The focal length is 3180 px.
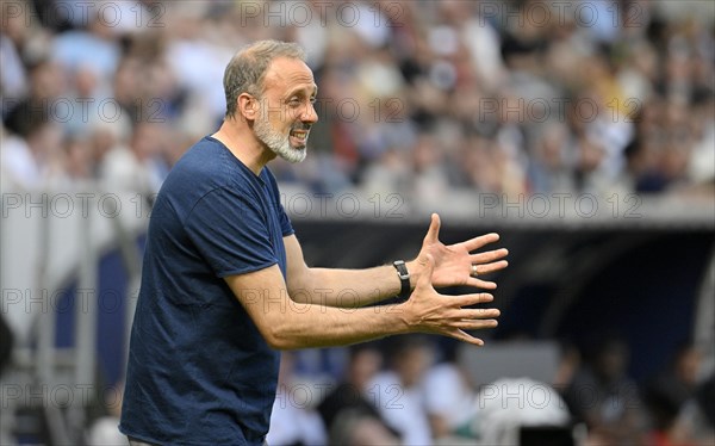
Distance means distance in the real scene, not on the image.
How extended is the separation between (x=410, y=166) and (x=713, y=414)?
4.31m

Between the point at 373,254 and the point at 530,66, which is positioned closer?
the point at 373,254

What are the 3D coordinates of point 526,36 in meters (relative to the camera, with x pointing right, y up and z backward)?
(1.86, 2.06, -35.12)

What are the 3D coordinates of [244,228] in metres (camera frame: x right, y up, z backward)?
(-0.37, -0.02, -10.42)

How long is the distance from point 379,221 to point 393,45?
914cm

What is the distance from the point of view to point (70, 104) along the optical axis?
22828 millimetres

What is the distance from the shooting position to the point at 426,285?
10539 mm

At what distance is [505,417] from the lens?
17.6 meters

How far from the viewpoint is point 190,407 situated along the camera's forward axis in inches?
411

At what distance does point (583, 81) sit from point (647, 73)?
2464 mm

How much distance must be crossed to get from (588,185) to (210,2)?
405cm

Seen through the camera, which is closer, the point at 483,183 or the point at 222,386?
the point at 222,386

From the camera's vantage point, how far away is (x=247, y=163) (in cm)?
1088

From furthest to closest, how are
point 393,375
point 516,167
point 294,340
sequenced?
point 516,167 → point 393,375 → point 294,340

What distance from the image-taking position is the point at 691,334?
95.2 ft

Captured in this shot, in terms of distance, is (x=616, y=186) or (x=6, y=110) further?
(x=616, y=186)

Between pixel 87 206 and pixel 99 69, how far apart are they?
457 cm

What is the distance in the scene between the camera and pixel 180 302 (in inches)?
414

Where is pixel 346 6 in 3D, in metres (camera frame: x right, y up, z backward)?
(-0.11, 2.09, -30.67)

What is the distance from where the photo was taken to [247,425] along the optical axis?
10617 millimetres

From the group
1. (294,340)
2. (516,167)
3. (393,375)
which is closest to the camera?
(294,340)

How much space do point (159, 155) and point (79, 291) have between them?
11.5 feet

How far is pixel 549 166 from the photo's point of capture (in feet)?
99.6
